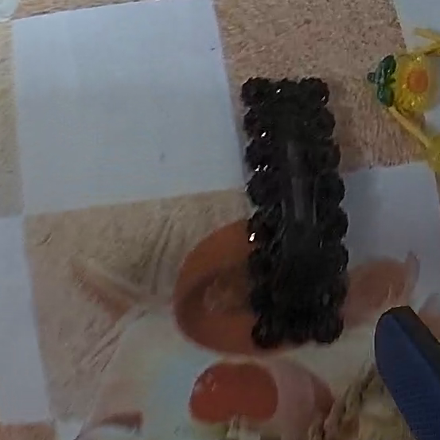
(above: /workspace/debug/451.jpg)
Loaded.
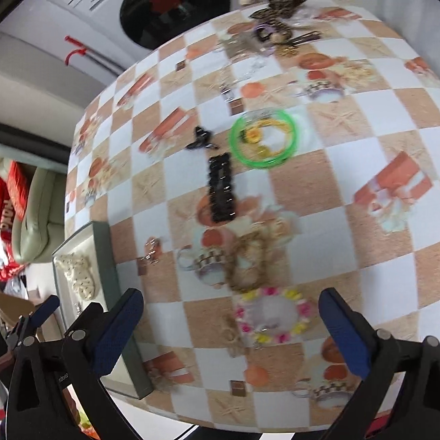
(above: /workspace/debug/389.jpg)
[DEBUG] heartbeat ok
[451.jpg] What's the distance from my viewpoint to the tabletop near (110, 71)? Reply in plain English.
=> Close to 149 mm.
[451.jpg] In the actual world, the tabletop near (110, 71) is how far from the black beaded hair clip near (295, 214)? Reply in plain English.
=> Approximately 70 mm.
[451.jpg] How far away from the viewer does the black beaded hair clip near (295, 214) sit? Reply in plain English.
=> About 136 mm from the camera.
